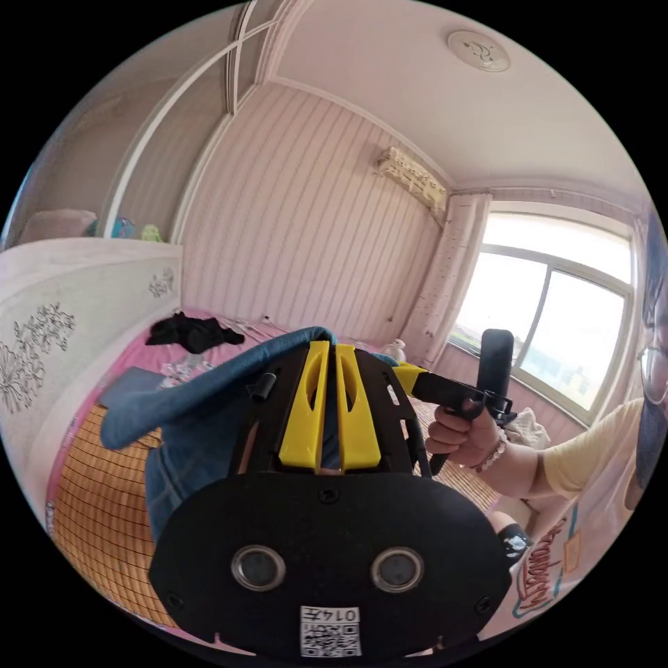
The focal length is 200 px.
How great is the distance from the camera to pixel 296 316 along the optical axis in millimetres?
1808

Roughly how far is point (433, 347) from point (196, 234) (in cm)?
247.0

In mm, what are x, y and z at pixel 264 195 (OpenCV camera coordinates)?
(-567, -1142, 1223)

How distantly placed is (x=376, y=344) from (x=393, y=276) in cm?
77.8

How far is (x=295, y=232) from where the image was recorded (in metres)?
1.46

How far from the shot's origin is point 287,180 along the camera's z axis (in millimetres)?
1227

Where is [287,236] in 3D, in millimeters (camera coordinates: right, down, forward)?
(-408, -859, 1457)

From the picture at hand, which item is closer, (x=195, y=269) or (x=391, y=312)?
(x=195, y=269)

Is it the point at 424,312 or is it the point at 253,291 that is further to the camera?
the point at 424,312

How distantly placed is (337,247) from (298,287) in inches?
19.81

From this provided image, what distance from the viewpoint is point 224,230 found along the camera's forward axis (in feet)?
4.04

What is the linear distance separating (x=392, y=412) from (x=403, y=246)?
220.5 centimetres

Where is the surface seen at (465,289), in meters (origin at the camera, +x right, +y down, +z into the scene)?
(1.376, -0.557, 1.789)

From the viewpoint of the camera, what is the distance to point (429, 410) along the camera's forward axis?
1.08 m

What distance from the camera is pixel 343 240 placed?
1644 millimetres

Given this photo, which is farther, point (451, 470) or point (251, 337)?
point (251, 337)

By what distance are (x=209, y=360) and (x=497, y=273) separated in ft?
9.09

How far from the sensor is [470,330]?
1.94 m

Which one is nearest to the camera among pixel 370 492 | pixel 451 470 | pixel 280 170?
pixel 370 492

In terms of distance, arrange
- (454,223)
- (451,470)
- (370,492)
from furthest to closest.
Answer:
(454,223) → (451,470) → (370,492)

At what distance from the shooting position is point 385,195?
1.56 meters

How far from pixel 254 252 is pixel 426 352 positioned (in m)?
1.98

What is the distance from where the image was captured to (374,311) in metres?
2.13
